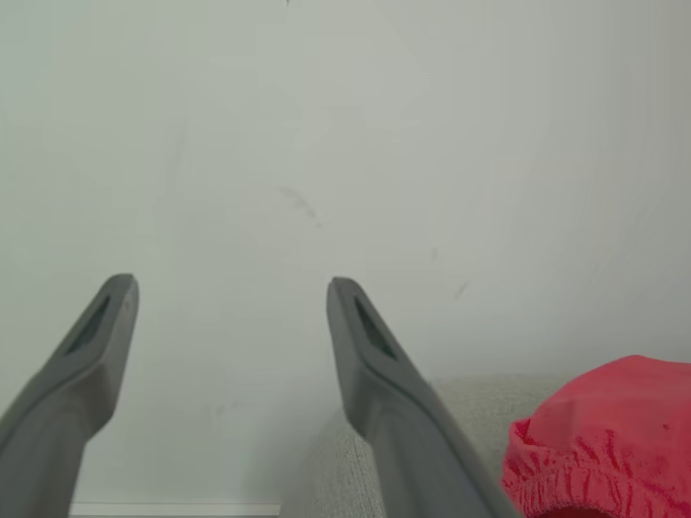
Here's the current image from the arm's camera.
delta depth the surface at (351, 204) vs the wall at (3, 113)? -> Approximately 10.7 cm.
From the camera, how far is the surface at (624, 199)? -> Approximately 48.0 cm.
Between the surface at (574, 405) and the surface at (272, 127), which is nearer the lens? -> The surface at (574, 405).
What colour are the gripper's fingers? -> The gripper's fingers are grey.
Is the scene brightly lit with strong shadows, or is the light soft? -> The light is soft and even, with no harsh shadows.
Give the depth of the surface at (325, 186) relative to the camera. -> Approximately 41.1 cm.
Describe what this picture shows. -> Two gripper fingers point towards a pale, lightly scuffed wall, with a red gathered-edge fabric item resting on a grey textured surface at the lower right.
